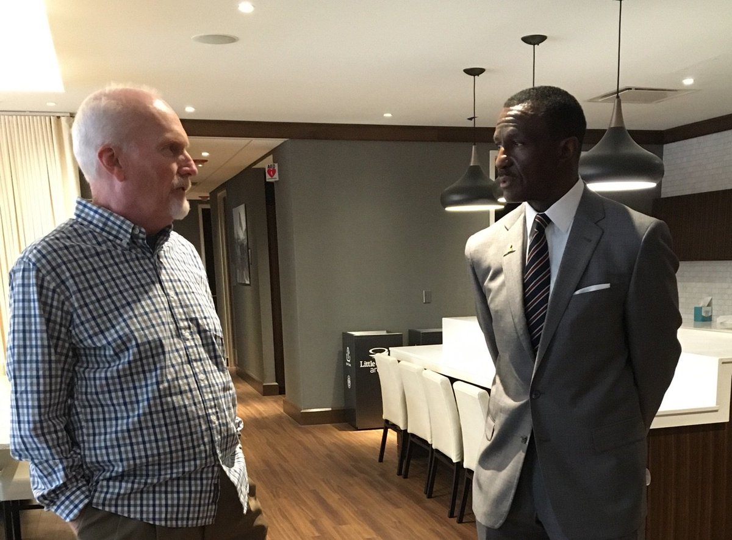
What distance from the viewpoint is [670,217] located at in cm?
662

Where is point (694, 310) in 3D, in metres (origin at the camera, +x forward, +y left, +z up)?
(6.61, -3.37, -0.42)

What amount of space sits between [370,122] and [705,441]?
4.06 m

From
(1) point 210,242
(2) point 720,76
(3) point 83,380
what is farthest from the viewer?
(1) point 210,242

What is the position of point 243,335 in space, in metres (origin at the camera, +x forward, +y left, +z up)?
(8.48, 1.62, -0.86)

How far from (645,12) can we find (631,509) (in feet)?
8.98

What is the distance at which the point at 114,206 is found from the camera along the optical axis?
1.40 m

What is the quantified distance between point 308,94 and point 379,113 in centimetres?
95

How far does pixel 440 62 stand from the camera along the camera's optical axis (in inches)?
161

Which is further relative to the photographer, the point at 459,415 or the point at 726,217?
the point at 726,217

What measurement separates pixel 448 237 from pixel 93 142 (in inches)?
204

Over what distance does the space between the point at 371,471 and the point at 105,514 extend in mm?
3541

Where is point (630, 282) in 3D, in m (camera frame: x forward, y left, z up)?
(1.40, -0.58, -0.03)

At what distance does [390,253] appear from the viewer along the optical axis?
6.22 metres

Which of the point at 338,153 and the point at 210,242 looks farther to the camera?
the point at 210,242

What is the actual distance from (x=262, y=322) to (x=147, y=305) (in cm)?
615

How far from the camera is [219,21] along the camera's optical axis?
10.7 ft

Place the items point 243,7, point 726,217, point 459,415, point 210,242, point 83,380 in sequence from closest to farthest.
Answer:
1. point 83,380
2. point 243,7
3. point 459,415
4. point 726,217
5. point 210,242

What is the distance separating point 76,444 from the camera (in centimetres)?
130

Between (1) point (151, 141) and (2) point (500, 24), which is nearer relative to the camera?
(1) point (151, 141)

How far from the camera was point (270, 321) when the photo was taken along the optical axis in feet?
23.9

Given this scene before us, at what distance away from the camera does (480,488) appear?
1.58 m

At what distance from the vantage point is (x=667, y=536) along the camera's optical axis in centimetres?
288
